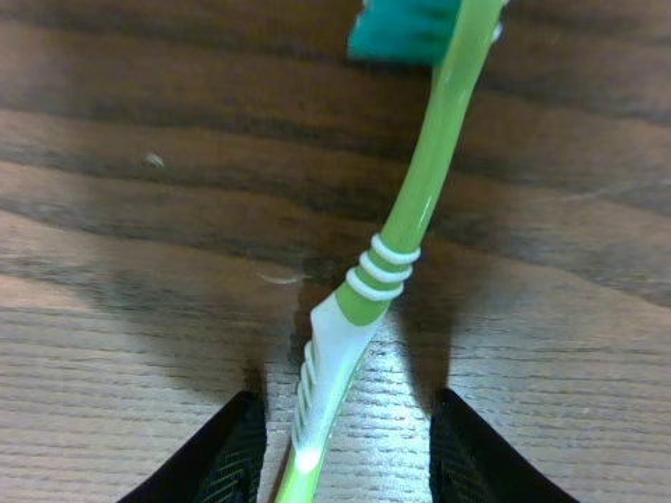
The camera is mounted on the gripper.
The toothbrush is positioned to the gripper's right.
The toothbrush has a depth from the camera of 2.6 inches.
From the wrist cam's viewpoint, getting the tool on the toothbrush means going up.
